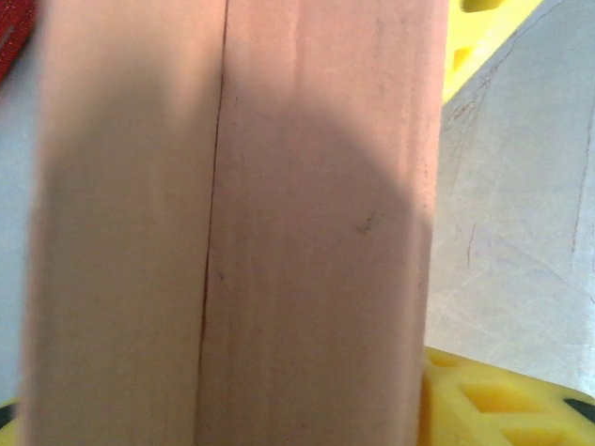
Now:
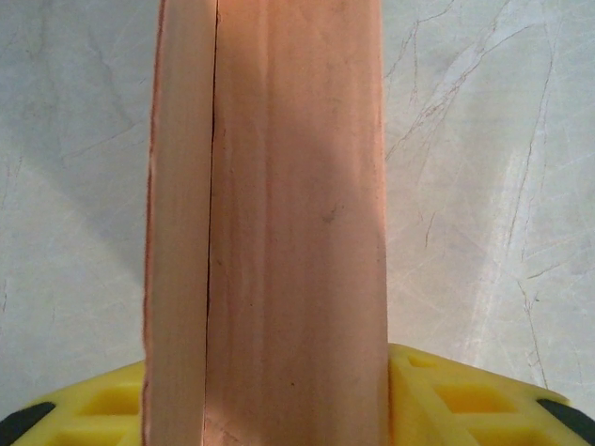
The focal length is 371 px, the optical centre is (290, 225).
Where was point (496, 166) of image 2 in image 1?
[546, 163]
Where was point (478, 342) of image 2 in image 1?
[546, 371]
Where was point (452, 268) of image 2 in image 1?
[503, 285]
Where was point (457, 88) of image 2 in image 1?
[488, 82]
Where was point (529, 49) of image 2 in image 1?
[575, 21]
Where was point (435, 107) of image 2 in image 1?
[464, 107]
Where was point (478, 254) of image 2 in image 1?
[534, 267]
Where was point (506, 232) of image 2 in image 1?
[567, 238]
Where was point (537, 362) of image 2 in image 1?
out of view
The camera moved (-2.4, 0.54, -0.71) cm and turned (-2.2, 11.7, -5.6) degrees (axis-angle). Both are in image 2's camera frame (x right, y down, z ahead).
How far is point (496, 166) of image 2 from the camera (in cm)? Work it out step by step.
In image 1: (546, 163)
Lens distortion: small
Without the rotation = (546, 163) rotated by (2.2, -11.7, 5.6) degrees = (453, 175)
Disparity in x = 453 - 496 = -43 px
Pixels from centre = 453 - 290 = 163 px
Depth = (focal length · move right - pixels from centre · move ahead) / disparity = (371 · (-2.4) - 163 · (-0.71)) / (-43) = (-890.4 - (-115.73)) / (-43) = -774.67 / (-43) = 18.0 cm
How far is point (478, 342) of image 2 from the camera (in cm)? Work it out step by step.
In image 1: (546, 371)
Lens distortion: small
Without the rotation = (546, 371) rotated by (2.2, -11.7, 5.6) degrees = (432, 359)
Disparity in x = 432 - 478 = -46 px
Pixels from centre = 432 - 290 = 142 px
Depth = (focal length · move right - pixels from centre · move ahead) / disparity = (371 · (-2.4) - 142 · (-0.71)) / (-46) = (-890.4 - (-100.82)) / (-46) = -789.58 / (-46) = 17.2 cm
